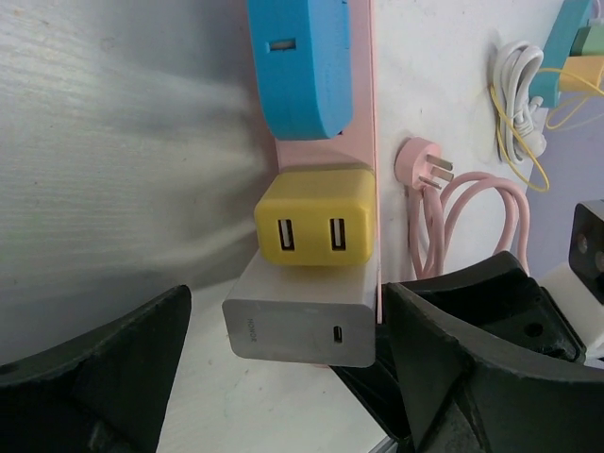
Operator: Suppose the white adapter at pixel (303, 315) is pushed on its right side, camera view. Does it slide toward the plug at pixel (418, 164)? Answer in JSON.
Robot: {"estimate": "no"}
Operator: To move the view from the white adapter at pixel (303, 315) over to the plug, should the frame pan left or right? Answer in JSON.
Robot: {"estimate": "right"}
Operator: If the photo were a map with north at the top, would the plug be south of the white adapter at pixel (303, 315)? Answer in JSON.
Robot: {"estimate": "no"}
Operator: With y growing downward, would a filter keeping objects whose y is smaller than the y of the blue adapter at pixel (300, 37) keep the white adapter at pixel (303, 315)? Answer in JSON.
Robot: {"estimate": "no"}
